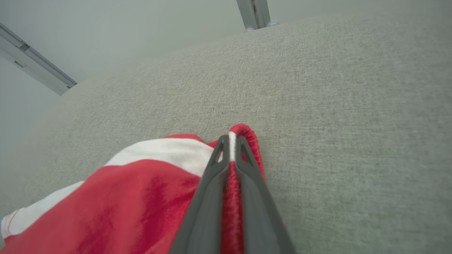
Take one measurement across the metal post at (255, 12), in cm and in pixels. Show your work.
Real size ≈ 7.5 cm
Edge pixels: (241, 15), (268, 10)
Size in pixels = √((268 - 241)² + (15 - 10)²) = 27 px
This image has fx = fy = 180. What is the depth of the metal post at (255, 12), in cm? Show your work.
Depth = focal length · real size / size in pixels = 180 · 7.5 / 27 = 50.0 cm
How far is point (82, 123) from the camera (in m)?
0.255
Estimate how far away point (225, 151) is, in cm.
8.9
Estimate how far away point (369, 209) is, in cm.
8.1
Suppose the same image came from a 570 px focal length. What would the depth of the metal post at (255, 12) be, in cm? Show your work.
Depth = focal length · real size / size in pixels = 570 · 7.5 / 27 = 158.3 cm
